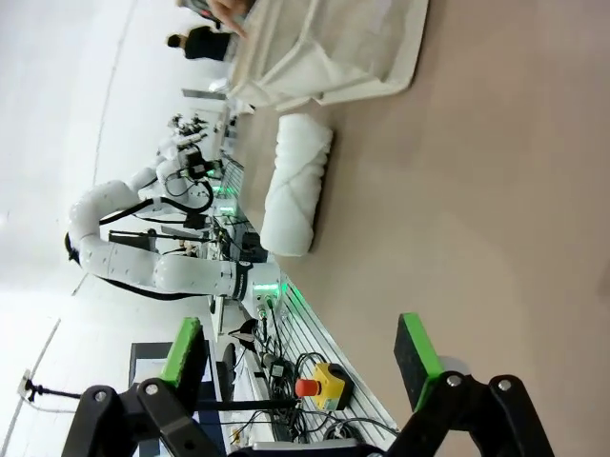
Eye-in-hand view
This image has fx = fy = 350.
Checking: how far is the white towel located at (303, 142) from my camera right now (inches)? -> 18.8 in
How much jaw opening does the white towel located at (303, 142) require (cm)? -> 7.5 cm
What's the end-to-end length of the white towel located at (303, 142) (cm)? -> 21.0 cm
